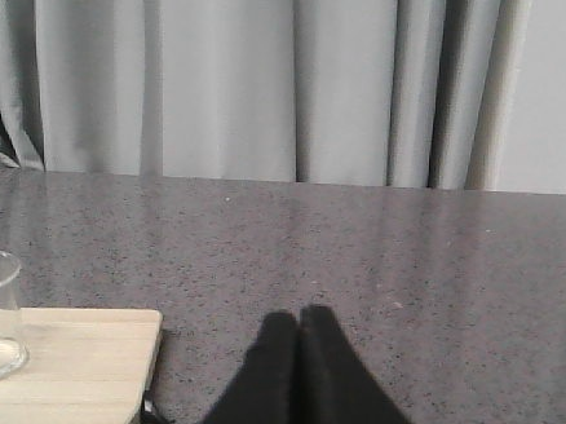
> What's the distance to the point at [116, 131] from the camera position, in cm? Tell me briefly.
Somewhere near 75.9 centimeters.
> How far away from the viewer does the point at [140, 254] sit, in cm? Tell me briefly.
Roughly 56.5 centimeters.
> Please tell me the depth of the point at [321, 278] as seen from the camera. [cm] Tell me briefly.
Around 54.1 centimeters.
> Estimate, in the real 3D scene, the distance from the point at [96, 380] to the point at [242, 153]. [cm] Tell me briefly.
Roughly 41.4 centimeters in a straight line.
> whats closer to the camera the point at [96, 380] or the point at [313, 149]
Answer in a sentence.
That would be the point at [96, 380].
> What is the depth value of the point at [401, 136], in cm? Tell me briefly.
Roughly 74.4 centimeters from the viewpoint.
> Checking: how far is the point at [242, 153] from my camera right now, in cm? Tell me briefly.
Maybe 74.9 centimeters.
